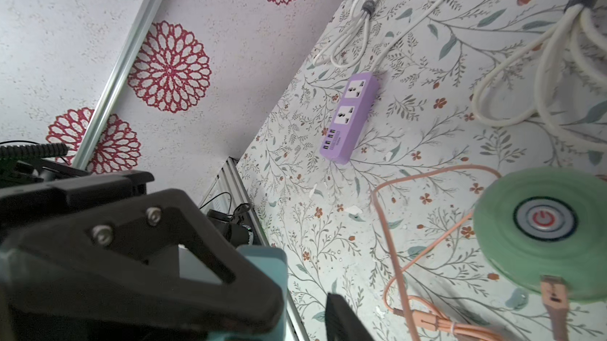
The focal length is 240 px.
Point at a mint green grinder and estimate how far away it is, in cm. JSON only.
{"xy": [542, 236], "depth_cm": 16.5}
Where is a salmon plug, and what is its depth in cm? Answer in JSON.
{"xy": [552, 291], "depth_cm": 15.4}
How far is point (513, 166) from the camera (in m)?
0.274
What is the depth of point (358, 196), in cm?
40.7
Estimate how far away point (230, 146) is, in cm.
80.7
